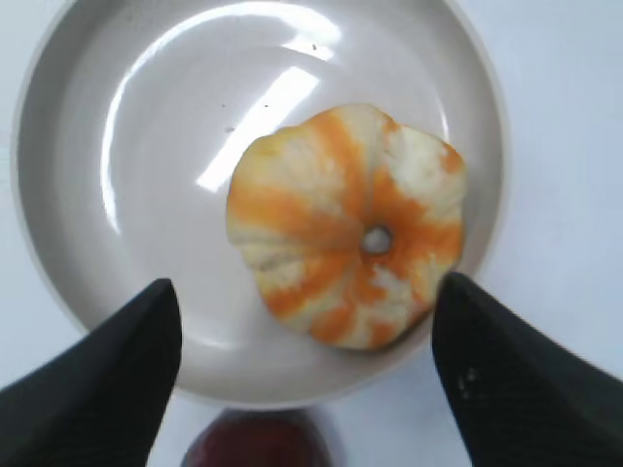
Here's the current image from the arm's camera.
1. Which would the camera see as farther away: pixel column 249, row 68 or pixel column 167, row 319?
Pixel column 249, row 68.
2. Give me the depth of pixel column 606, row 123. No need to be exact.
21 centimeters.
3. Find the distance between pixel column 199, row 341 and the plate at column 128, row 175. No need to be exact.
8 centimeters.
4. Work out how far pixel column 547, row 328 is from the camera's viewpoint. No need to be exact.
22 centimeters.
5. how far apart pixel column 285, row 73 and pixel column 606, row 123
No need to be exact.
14 centimeters.
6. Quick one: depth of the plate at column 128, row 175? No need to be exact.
22 centimeters.
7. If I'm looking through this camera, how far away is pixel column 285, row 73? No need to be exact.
21 centimeters.
